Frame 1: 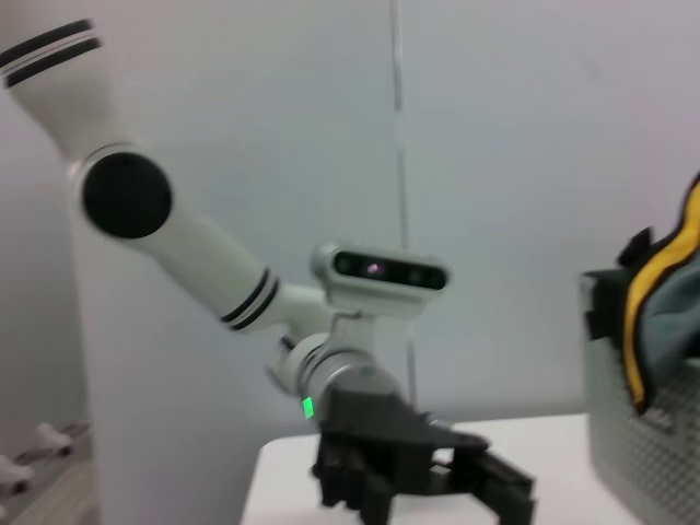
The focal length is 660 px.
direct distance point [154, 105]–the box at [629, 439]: 57.6 cm
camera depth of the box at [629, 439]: 55.6 cm
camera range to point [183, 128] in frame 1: 73.9 cm
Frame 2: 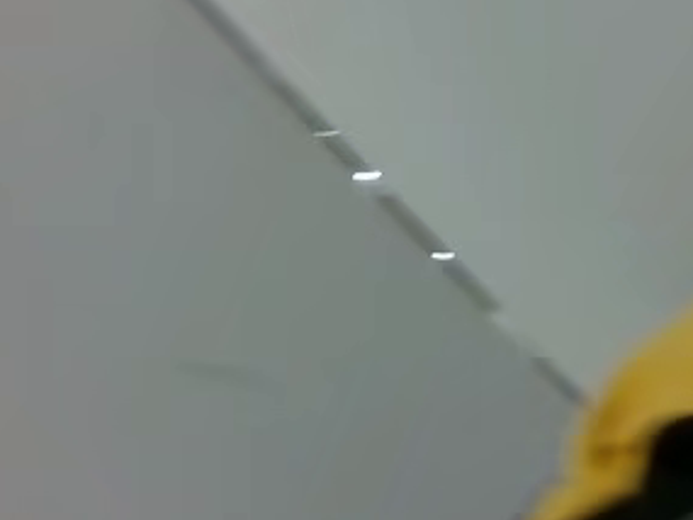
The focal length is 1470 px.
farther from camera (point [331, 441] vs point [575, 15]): Point [331, 441]
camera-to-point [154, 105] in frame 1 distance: 72.9 cm
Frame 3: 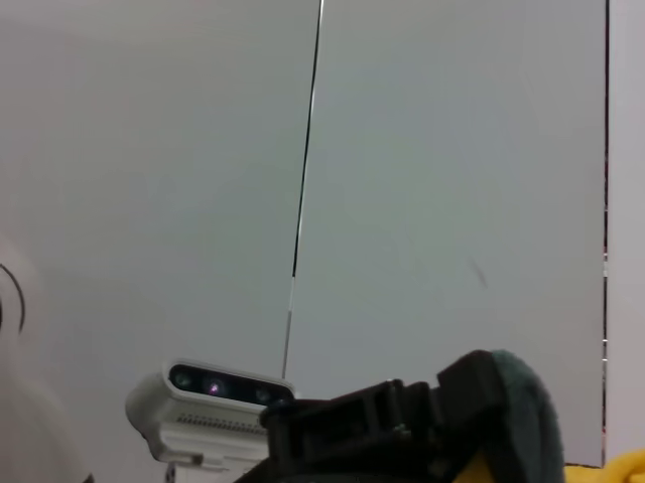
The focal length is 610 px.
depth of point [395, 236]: 71.2 cm
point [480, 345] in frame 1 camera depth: 82.3 cm
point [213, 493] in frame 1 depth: 81.6 cm
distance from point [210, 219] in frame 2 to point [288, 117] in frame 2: 9.1 cm
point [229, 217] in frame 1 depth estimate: 77.0 cm
